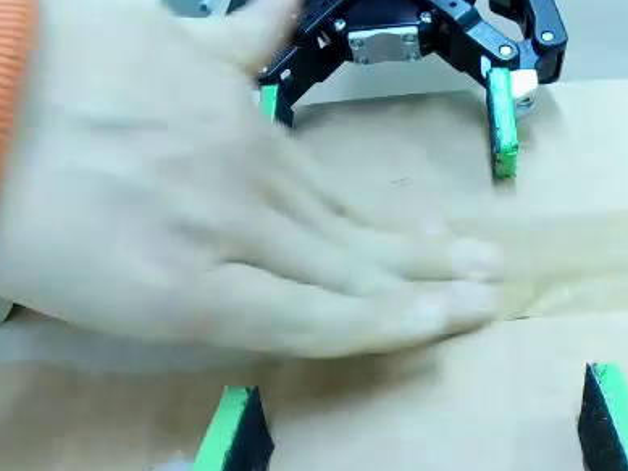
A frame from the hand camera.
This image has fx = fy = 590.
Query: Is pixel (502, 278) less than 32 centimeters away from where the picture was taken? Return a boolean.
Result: true
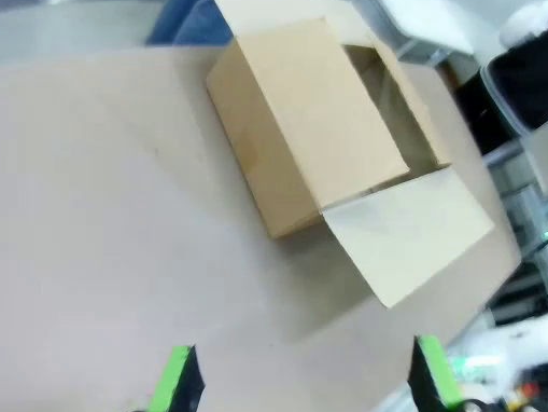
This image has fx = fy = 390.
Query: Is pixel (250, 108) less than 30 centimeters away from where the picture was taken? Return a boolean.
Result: false
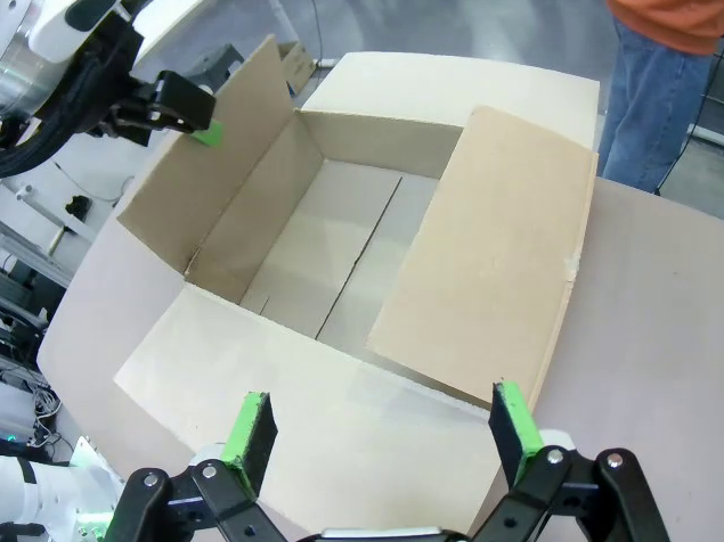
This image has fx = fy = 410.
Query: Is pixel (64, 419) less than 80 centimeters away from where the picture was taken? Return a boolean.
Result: false
